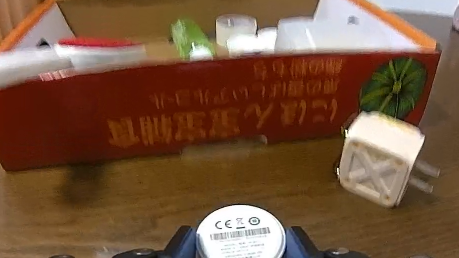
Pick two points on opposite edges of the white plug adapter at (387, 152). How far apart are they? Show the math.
Actual size ≈ 5.2 cm
Opposite edges: (370, 201), (400, 120)
Apparent size = sqrt((400 - 370)^2 + (201 - 120)^2) = 86 px
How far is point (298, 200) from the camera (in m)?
0.22
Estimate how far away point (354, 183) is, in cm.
22.0
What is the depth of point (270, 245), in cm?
14.6
